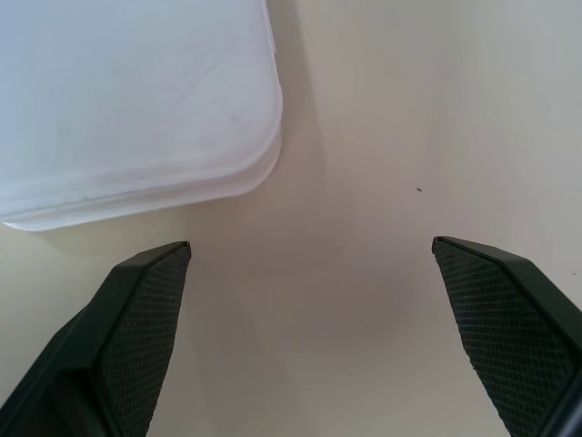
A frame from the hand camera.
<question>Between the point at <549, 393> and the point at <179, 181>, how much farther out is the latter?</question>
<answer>3.2 cm.</answer>
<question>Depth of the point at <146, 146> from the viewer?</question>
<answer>9.3 cm.</answer>
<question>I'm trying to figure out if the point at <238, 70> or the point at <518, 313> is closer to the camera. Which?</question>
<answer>The point at <518, 313>.</answer>
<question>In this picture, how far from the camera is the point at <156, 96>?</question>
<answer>9.6 cm.</answer>
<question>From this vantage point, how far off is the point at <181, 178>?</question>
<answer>9.2 cm.</answer>
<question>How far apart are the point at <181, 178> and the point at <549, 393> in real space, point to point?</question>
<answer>8.8 cm.</answer>
